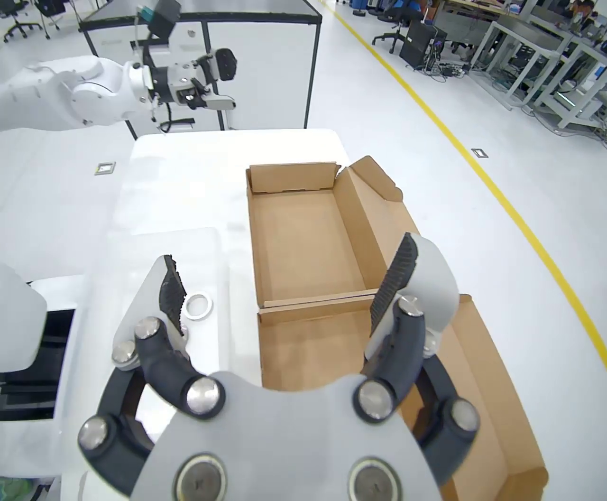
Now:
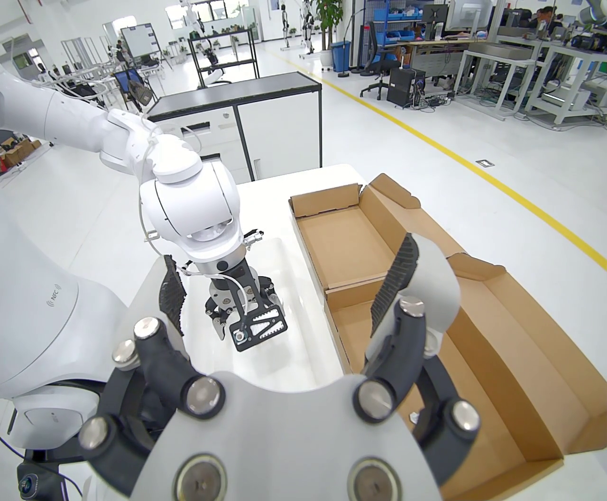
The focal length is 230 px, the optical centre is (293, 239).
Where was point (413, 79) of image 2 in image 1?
[432, 39]
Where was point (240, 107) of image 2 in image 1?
[210, 25]
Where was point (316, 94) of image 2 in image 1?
[313, 27]
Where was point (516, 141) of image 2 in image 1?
[516, 136]
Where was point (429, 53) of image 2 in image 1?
[456, 14]
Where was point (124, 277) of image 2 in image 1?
[67, 214]
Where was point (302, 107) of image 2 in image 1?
[294, 43]
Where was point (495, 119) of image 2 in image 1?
[503, 107]
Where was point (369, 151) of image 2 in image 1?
[366, 112]
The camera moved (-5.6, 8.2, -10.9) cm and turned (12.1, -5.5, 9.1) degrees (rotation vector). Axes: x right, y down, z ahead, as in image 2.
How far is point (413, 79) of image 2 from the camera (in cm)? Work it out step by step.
Same point in image 1: (432, 39)
Lens distortion: too large to triangulate
Estimated depth ≈ 282.9 cm
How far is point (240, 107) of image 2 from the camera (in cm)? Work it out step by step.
Same point in image 1: (210, 25)
Lens distortion: too large to triangulate
Estimated depth ≈ 93.5 cm
